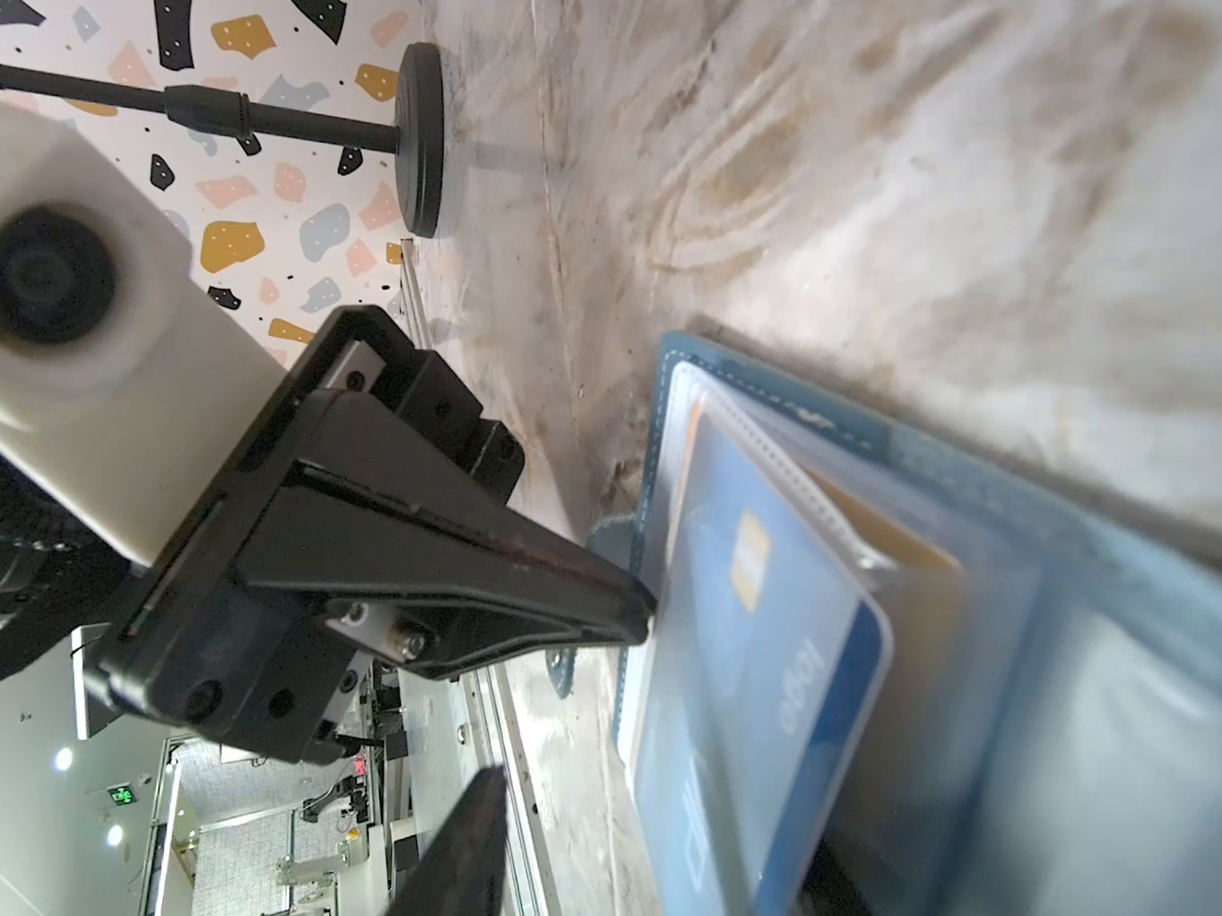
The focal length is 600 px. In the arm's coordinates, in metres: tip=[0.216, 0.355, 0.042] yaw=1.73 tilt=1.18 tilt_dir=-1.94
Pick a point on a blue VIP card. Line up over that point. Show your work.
Blue VIP card: pixel (754, 647)
Going straight down, the gripper lands at: (684, 784)
Error right in the picture: about 0.018 m
Error up in the picture: about 0.025 m
Picture right, in the arm's axes = (cos(yaw), sin(yaw)) = (cos(1.73), sin(1.73)) = (-0.159, 0.987)
Picture up, in the arm's axes = (-sin(yaw), cos(yaw)) = (-0.987, -0.159)
Move = error right * picture right + error up * picture up = 0.018 * (-0.159, 0.987) + 0.025 * (-0.987, -0.159) = (-0.028, 0.014) m
Target = tip + move = (0.216, 0.355) + (-0.028, 0.014) = (0.188, 0.369) m
Length of the move = sqrt((-0.028)^2 + 0.014^2) = 0.031 m
Lined up to begin with (within 0.02 m)? 0.031 >= 0.02, so no
